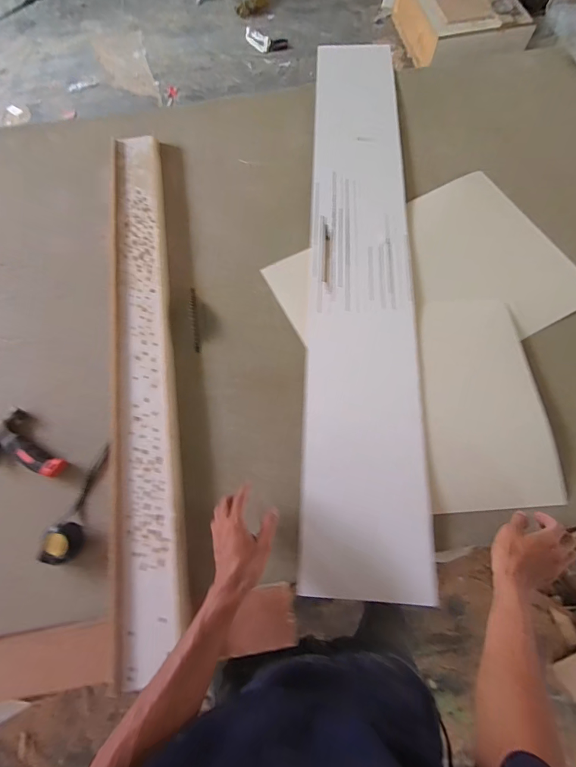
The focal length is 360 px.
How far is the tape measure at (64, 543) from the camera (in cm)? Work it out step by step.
Opposite edges: (42, 543), (84, 543)
Actual size ≈ 7.2 cm
Apparent size = 84 - 42 = 42 px
Depth = focal length × actual size / apparent size = 360 × 7.2 / 42 = 61.7 cm
